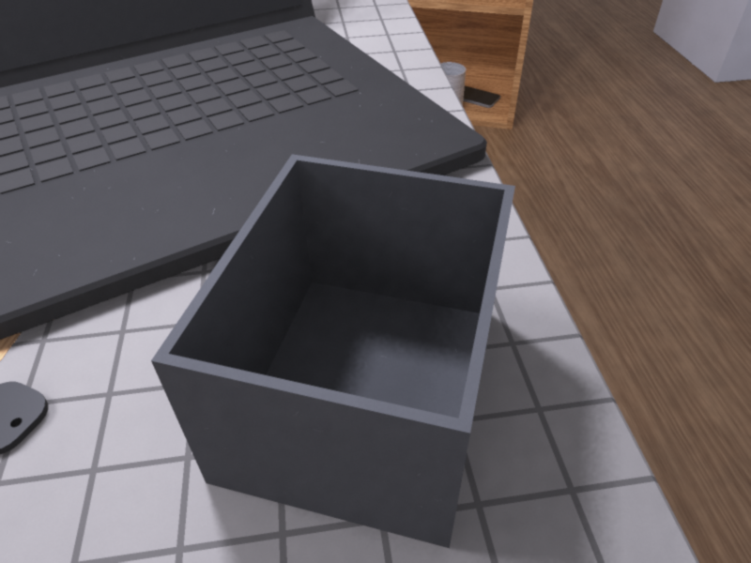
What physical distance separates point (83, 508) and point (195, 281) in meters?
0.106

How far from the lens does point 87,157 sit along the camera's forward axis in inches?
12.57

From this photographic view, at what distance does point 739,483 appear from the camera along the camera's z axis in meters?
0.875

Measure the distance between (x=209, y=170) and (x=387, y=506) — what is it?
0.673ft

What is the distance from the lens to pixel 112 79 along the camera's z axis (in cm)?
38.5

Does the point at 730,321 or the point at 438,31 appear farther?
the point at 438,31

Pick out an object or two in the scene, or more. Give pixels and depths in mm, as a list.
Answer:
- bin (349, 324): 245 mm

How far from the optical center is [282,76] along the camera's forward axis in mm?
385

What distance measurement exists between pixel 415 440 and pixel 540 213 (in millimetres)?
1264

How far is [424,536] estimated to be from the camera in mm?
181

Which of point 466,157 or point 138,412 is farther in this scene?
point 466,157

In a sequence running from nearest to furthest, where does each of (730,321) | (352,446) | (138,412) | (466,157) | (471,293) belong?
1. (352,446)
2. (138,412)
3. (471,293)
4. (466,157)
5. (730,321)

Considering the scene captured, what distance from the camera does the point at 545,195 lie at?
1.388 metres

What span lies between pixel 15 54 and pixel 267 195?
0.939 feet

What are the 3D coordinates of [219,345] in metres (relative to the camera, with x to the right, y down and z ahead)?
(-0.048, 0.020, 0.183)

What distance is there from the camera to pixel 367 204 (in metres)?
0.224

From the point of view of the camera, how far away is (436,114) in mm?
348

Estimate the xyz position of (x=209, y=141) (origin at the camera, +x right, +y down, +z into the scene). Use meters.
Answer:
(-0.092, -0.078, 0.331)
